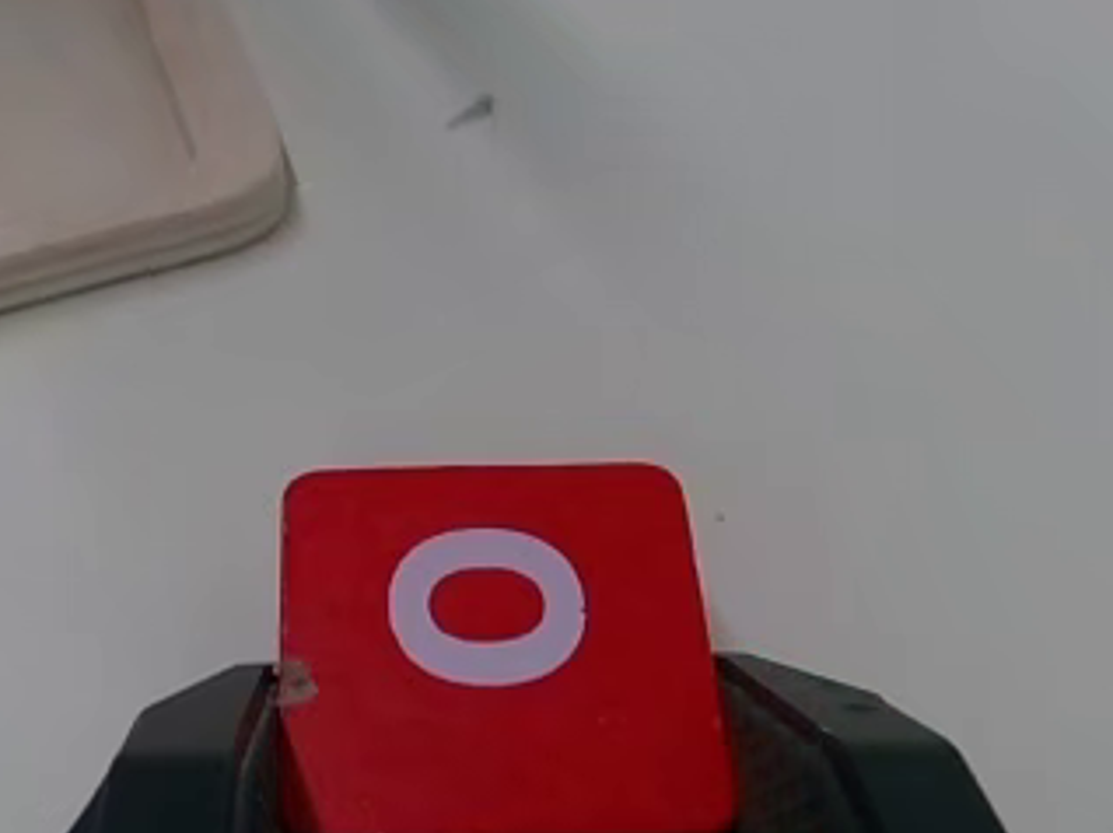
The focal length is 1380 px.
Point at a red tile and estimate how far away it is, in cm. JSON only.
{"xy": [502, 715], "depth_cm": 9.5}
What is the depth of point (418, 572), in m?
0.102
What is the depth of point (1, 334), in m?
0.156
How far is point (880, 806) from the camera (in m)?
0.073
